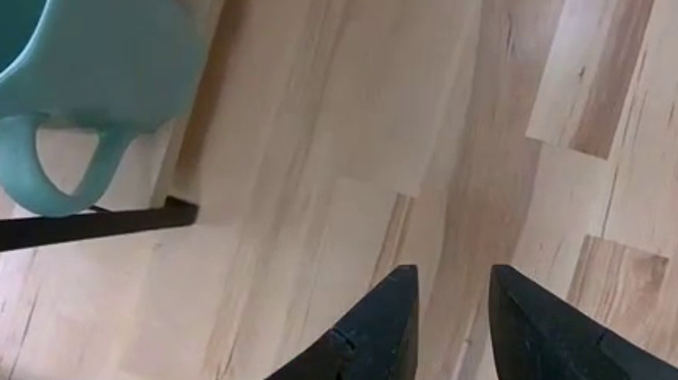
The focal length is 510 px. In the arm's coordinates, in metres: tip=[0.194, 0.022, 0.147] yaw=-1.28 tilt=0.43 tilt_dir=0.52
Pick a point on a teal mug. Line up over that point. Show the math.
Teal mug: at (54, 43)
Spot straight below the gripper: (465, 258)
Offset right in the picture ~ -0.116 m
Offset up in the picture ~ 0.067 m
Picture right, in the arm's axes = (cos(yaw), sin(yaw)) = (cos(-1.28), sin(-1.28)) = (0.287, -0.958)
Picture up, in the arm's axes = (-sin(yaw), cos(yaw)) = (0.958, 0.287)
Move = offset right * picture right + offset up * picture up = -0.116 * (0.287, -0.958) + 0.067 * (0.958, 0.287) = (0.031, 0.130) m
Target = tip + move = (0.194, 0.022) + (0.031, 0.130) = (0.225, 0.152) m
Distance to move = sqrt(0.031**2 + 0.130**2) = 0.134 m
Already lined up (within 0.02 m)? 0.134 >= 0.02, so no
